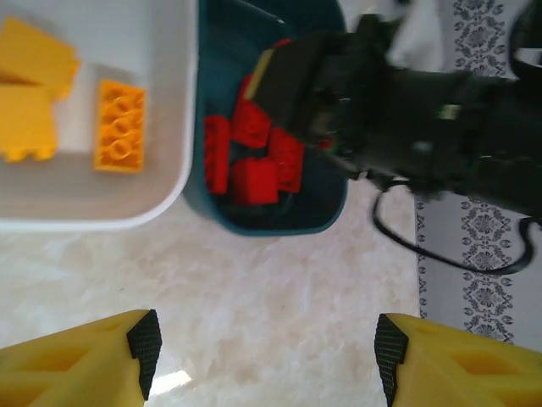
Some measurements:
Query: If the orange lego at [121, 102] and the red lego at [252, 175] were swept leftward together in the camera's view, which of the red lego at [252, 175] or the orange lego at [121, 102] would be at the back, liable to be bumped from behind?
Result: The red lego.
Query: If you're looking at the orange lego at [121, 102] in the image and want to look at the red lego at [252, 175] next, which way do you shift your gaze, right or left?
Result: Right.
